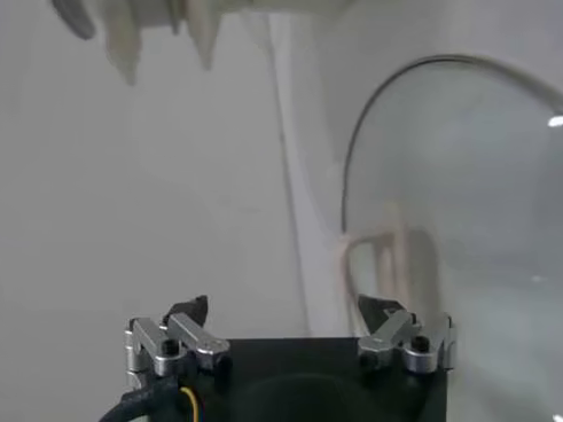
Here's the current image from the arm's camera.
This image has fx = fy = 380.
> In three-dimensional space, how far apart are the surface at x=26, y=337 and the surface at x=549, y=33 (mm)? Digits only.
664
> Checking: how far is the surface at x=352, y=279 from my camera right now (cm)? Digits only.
40.8
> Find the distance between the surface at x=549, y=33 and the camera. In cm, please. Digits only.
16.3
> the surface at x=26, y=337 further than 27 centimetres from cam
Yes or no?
yes
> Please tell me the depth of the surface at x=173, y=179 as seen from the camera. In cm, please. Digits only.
57.0
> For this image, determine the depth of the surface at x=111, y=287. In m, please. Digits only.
0.556
